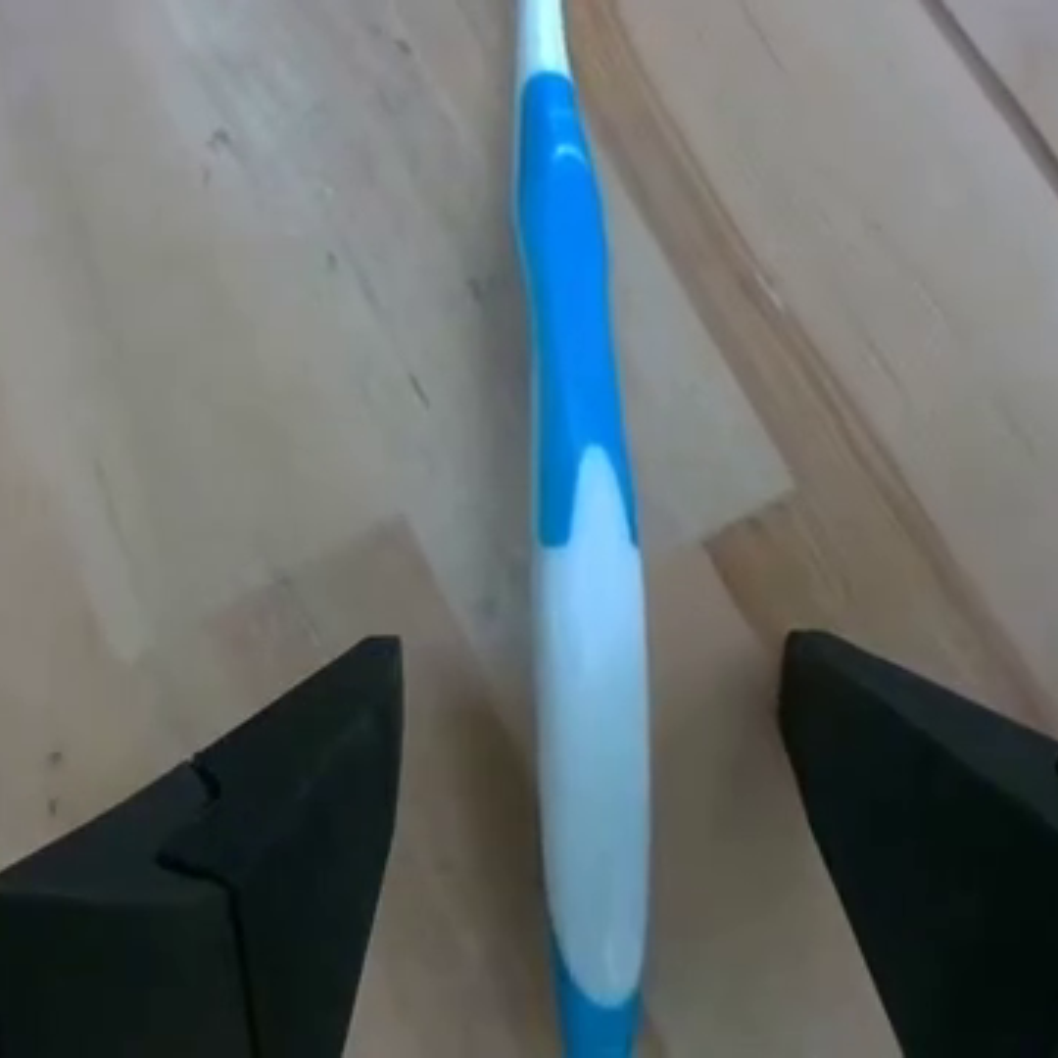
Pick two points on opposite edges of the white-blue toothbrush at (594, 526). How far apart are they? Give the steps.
Real size ≈ 1.0 cm
Edges: (540, 529), (637, 525)
Apparent size = √((637 − 540)² + (529 − 525)²) = 97 px
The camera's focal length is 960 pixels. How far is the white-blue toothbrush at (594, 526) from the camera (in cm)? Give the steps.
Distance = focal length × real size ÷ apparent size = 960 × 1.0 ÷ 97 = 9.9 cm
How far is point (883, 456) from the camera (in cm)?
10.9
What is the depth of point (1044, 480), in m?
0.105
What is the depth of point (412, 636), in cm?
11.6
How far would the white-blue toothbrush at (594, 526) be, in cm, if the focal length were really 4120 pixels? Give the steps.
Distance = focal length × real size ÷ apparent size = 4120 × 1.0 ÷ 97 = 42.5 cm
